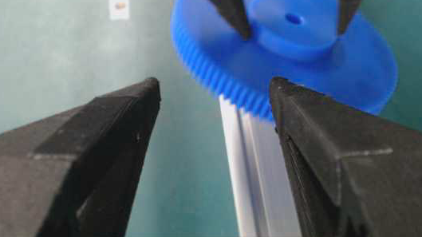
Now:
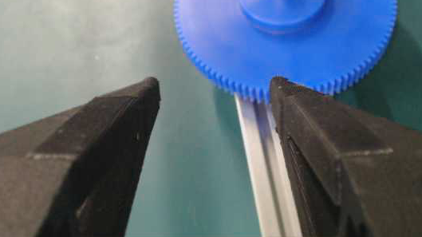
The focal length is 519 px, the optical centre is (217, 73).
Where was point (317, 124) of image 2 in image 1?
on the gripper
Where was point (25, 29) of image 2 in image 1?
[21, 79]
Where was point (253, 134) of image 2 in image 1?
[244, 204]
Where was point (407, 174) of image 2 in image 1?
on the gripper
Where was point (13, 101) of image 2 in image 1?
hidden
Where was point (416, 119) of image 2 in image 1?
hidden
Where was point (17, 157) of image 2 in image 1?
on the gripper
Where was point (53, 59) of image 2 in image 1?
[48, 112]
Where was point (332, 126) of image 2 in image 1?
on the gripper
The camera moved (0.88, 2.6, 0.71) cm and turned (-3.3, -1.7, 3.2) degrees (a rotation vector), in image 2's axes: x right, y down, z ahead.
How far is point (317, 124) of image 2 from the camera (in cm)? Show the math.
Match in image 1: it moves with the camera, so can't triangulate
Depth ≈ 11.2 cm
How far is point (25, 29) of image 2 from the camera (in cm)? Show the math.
Match in image 1: (21, 79)
Lens distortion: small
With the camera's turn undone = (21, 79) rotated by (3.3, 1.7, -3.2) degrees = (38, 60)
Disparity in y = 60 - 29 = 31 px
Pixels from centre = 60 - 73 = -13 px
Depth = (focal length × move down - pixels from centre × move ahead) / disparity = (519 × 2.6 - (-13) × 0.71) / 31 = (1349.4 - (-9.23)) / 31 = 1358.63 / 31 = 43.8 cm
